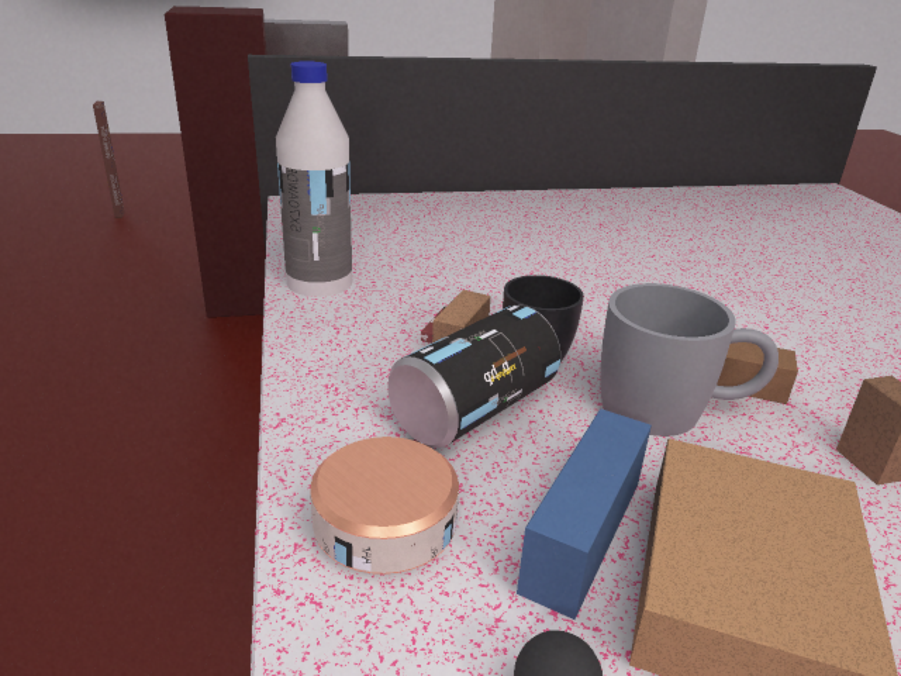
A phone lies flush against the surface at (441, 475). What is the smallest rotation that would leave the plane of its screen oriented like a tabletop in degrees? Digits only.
0
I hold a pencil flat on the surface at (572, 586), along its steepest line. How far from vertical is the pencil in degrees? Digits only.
1
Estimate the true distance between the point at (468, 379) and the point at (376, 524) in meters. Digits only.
0.125
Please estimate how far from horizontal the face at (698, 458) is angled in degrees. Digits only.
0
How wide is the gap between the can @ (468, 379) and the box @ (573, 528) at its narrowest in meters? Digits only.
0.065
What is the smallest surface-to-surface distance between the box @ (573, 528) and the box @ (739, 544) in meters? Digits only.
0.011
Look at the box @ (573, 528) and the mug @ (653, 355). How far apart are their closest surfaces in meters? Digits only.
0.051
